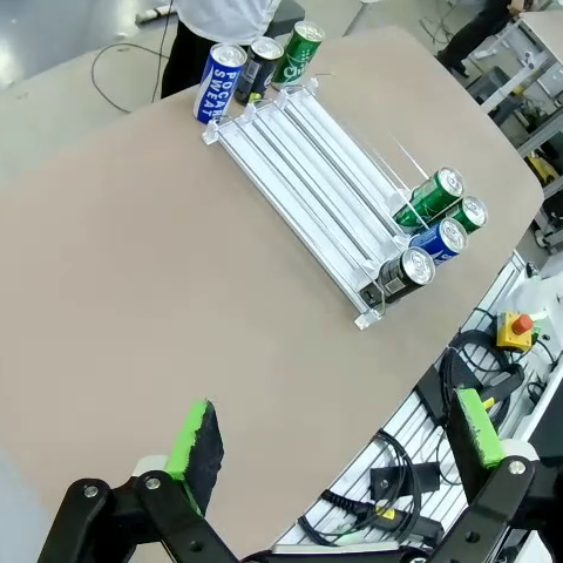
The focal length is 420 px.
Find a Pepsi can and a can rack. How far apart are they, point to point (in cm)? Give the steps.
Pepsi can: pixel (445, 239), depth ≈ 54.6 cm
Can rack: pixel (327, 187), depth ≈ 66.6 cm
Offset across the image ≈ 18.4 cm
Depth offset = 66.6 - 54.6 = 12.0 cm
Distance = sqrt(offset across the image^2 + depth offset^2) = sqrt(18.4^2 + 12.0^2) = 22.0 cm
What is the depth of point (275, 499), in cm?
50.2
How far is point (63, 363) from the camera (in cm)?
44.8
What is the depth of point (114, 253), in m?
0.51
